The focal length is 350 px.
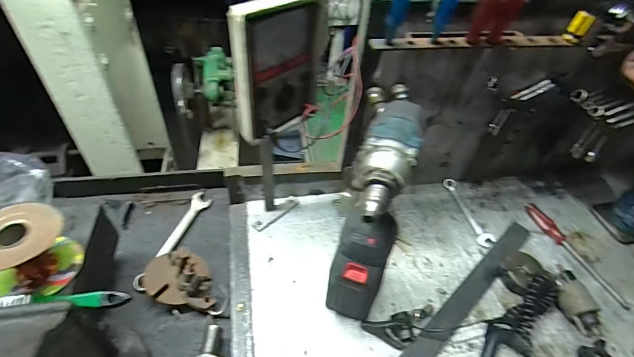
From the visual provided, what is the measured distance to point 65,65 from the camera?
648 millimetres

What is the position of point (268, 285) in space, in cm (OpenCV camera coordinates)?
(-8.3, 18.4, 60.2)

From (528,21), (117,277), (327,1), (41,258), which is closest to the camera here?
(41,258)

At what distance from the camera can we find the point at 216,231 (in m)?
0.734

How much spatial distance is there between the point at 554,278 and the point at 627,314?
0.146m

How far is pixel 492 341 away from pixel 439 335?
0.264 feet

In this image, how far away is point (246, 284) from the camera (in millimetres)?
602

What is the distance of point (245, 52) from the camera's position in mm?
392

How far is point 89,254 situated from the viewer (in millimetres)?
496

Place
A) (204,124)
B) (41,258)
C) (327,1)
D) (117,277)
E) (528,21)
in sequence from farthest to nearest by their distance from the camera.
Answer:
(327,1)
(204,124)
(117,277)
(528,21)
(41,258)

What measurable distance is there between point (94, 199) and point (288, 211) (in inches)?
15.43

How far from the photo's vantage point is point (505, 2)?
45.3cm

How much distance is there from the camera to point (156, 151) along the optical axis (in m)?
1.191

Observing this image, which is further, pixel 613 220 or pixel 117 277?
pixel 613 220

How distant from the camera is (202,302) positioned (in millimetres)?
581

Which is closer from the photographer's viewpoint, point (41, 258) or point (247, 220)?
point (41, 258)

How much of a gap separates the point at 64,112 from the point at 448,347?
846 millimetres

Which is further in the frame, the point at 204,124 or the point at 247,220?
the point at 204,124

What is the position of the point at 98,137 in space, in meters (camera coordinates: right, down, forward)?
(-0.486, -0.090, 0.775)

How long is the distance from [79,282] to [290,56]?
414mm

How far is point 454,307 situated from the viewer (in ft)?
1.932

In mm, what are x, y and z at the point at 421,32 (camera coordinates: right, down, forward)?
(149, -208, 497)

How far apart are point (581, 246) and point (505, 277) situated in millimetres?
204
